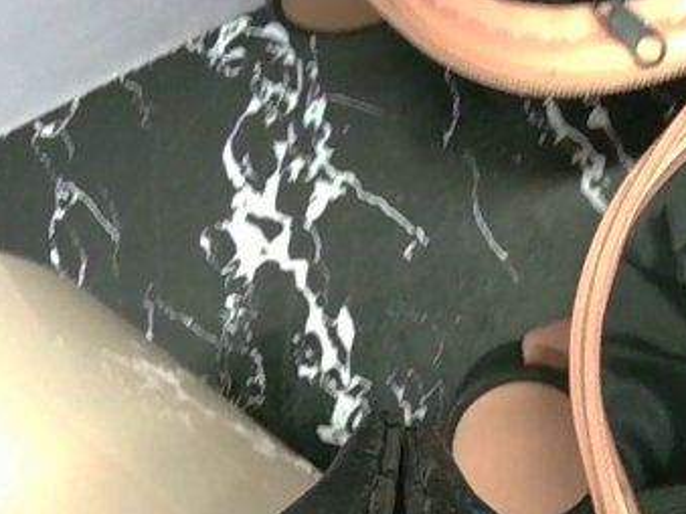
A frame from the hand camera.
the point at (x=533, y=209) to the point at (x=484, y=375) depth separation: 6 centimetres
the point at (x=345, y=272) vs the point at (x=616, y=480) closest: The point at (x=616, y=480)
nearer of the point at (x=146, y=41) and the point at (x=355, y=484): The point at (x=355, y=484)
the point at (x=130, y=219) depth: 38 centimetres
direct distance the point at (x=484, y=375)–the point at (x=146, y=41): 21 centimetres
direct distance the point at (x=616, y=480)–the point at (x=355, y=484): 12 centimetres
